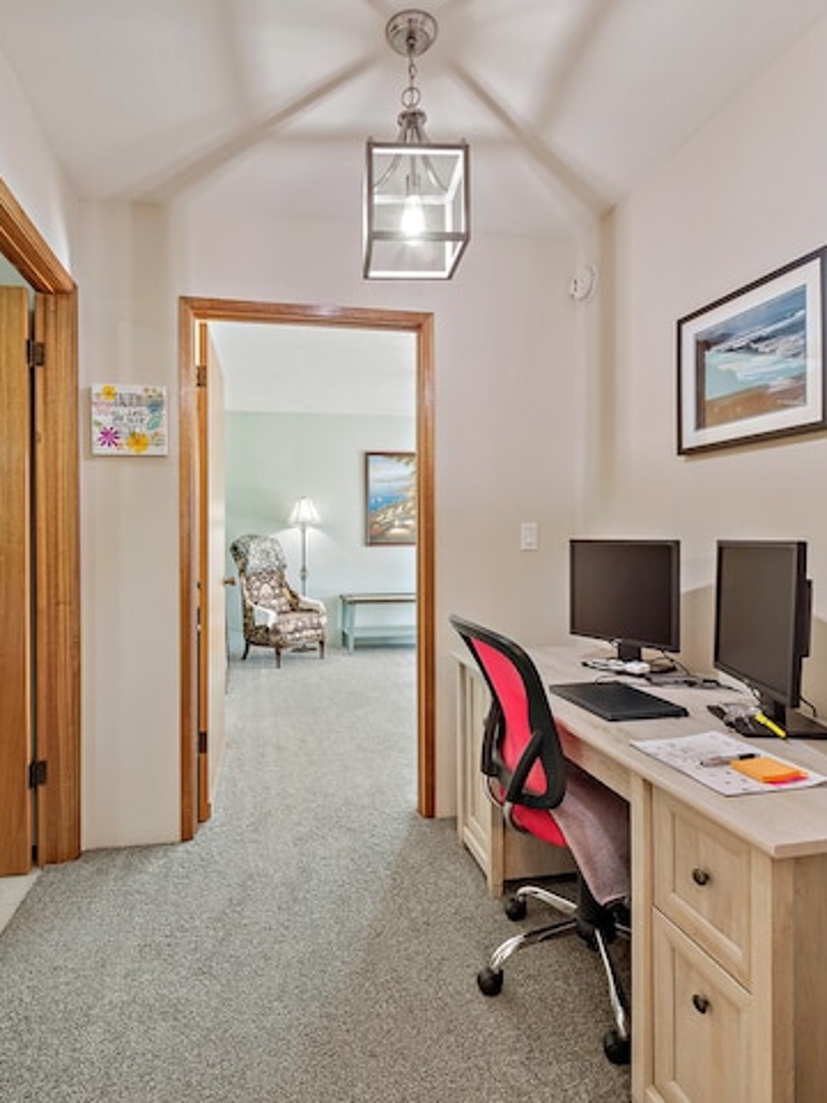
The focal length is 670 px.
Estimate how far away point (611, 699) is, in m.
1.77
